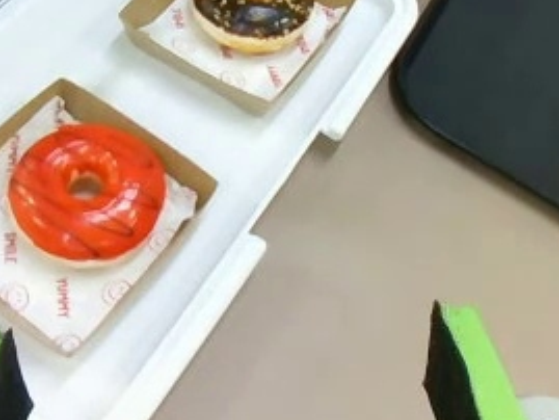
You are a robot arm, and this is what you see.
To move the black tray at (545, 61) closer to the middle of the picture, which way would it have to go, right or left?
left
A vertical line starts at the photo's centre and slides sideways. To cross the donut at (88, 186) before reaching a side edge, which way should it slide, left or right?
left
If the gripper is at the image centre, which way, right or left, must it move in the image to get away from the donut?
right
